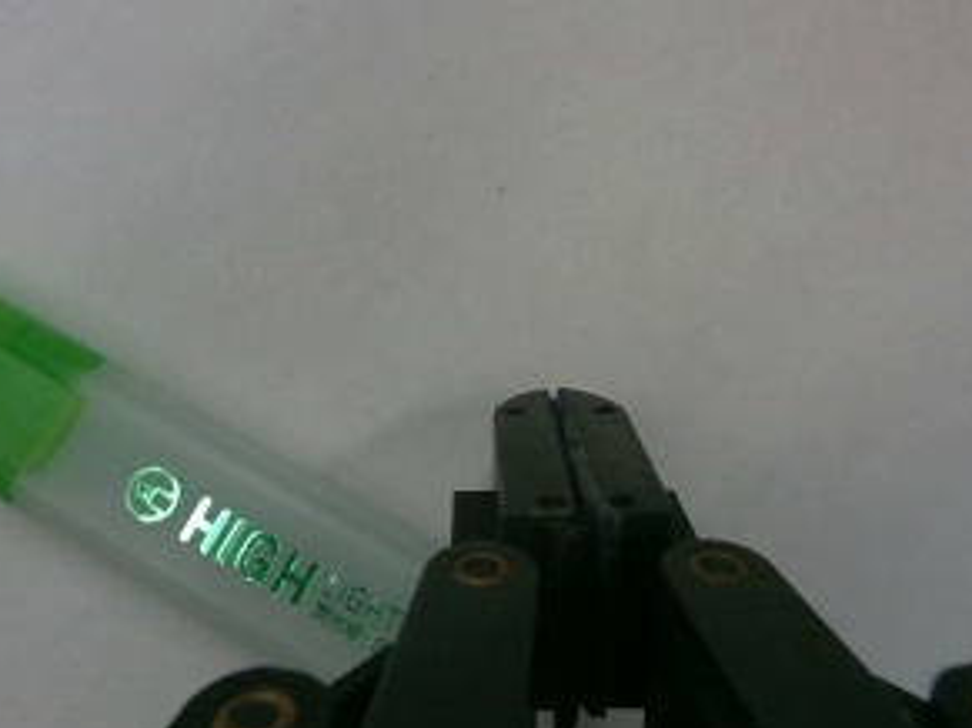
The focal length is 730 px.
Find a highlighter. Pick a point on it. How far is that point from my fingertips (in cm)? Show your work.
Where the fingertips would meet: at (556, 449), depth ≈ 11.4 cm
Highlighter: at (121, 482), depth ≈ 12.3 cm
Ahead = object depth − fingertip depth = 12.3 − 11.4 = 0.9 cm
Right of the fingertips ≈ -7.3 cm
Down from the fingertips ≈ 0.6 cm
Total distance = √(ahead² + right² + down²) = √(0.9² + (-7.3)² + 0.6²) = 7.4 cm
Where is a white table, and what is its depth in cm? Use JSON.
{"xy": [870, 218], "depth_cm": 14.5}
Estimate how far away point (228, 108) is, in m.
0.14
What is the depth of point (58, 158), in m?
0.14
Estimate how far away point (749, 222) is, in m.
0.14
